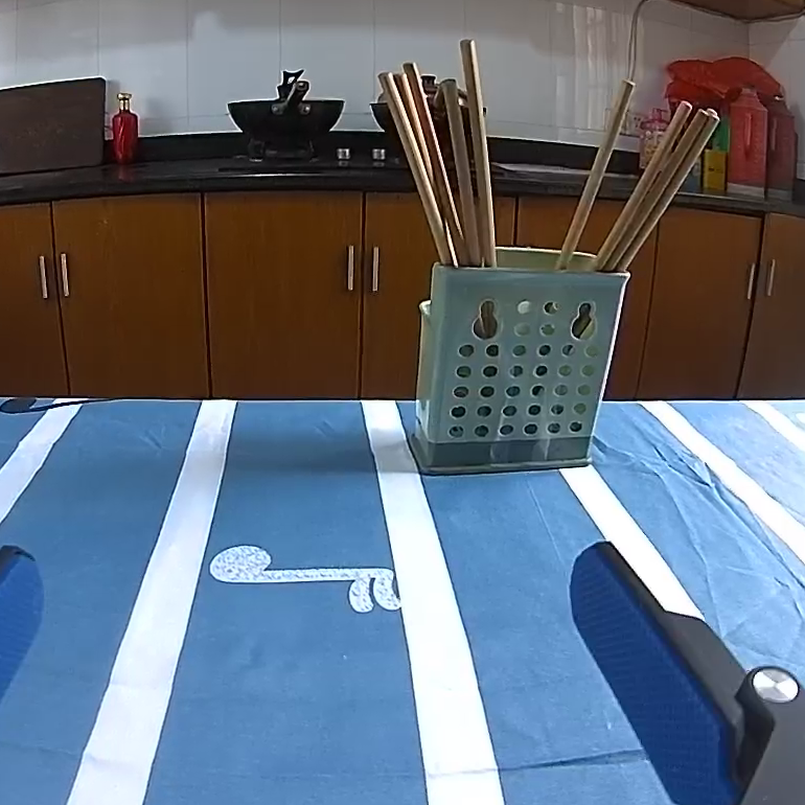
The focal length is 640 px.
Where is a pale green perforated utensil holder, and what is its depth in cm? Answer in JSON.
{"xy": [518, 342], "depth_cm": 40.1}
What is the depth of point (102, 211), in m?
1.476
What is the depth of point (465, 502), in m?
0.401
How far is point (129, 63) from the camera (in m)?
1.872
